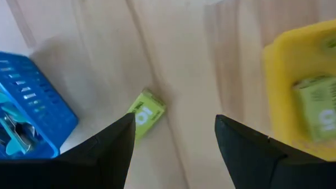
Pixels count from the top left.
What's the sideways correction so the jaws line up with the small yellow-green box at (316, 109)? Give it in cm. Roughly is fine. From here, 14 cm to the right.
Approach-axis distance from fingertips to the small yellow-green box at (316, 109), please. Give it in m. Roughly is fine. I'd say 0.06 m.
